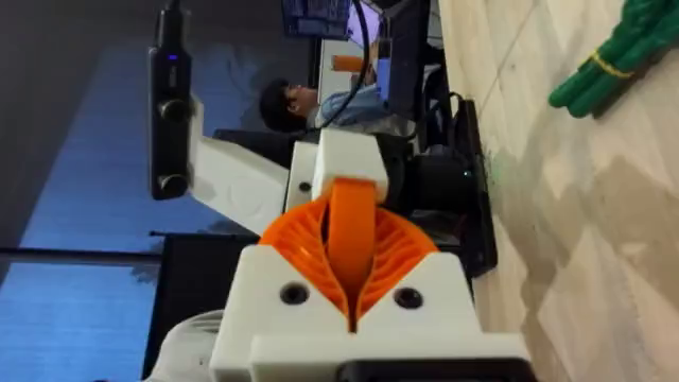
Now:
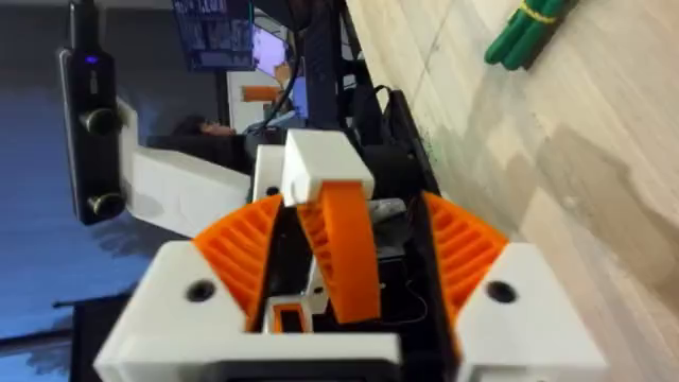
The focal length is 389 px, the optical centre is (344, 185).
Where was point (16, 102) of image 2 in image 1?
[138, 51]
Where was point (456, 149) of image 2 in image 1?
[513, 177]
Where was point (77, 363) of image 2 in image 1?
[162, 287]
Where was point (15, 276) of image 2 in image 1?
[124, 203]
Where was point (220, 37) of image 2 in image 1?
[318, 5]
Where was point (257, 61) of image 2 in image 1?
[351, 31]
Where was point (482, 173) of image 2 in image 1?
[532, 211]
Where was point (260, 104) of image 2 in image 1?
[348, 74]
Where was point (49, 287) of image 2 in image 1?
[148, 216]
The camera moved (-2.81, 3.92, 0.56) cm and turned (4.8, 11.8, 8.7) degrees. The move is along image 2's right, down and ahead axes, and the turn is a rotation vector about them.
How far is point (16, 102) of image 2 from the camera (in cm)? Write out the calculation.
Match in image 1: (138, 51)
Lens distortion: small
With the camera's turn undone = (138, 51) rotated by (-4.8, -11.8, -8.7) degrees = (9, 112)
Shift in y = 112 - 102 = 10 px
Pixels from centre = 112 - 185 = -73 px
Depth = (focal length × move down - pixels from centre × move ahead) / shift = (389 × 3.92 - (-73) × 0.56) / 10 = (1524.88 - (-40.88)) / 10 = 1565.76 / 10 = 156.6 cm
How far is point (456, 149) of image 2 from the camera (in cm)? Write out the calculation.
Match in image 1: (513, 177)
Lens distortion: small
With the camera's turn undone = (513, 177) rotated by (-4.8, -11.8, -8.7) degrees = (424, 191)
Shift in y = 191 - 149 = 42 px
Pixels from centre = 191 - 185 = 6 px
Depth = (focal length × move down - pixels from centre × move ahead) / shift = (389 × 3.92 - 6 × 0.56) / 42 = (1524.88 - 3.36) / 42 = 1521.52 / 42 = 36.2 cm
